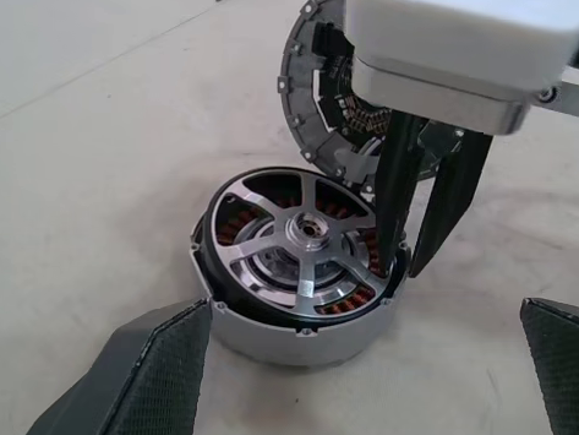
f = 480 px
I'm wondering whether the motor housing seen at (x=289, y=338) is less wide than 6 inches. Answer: Yes
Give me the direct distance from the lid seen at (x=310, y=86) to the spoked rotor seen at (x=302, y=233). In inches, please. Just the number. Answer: 2.4
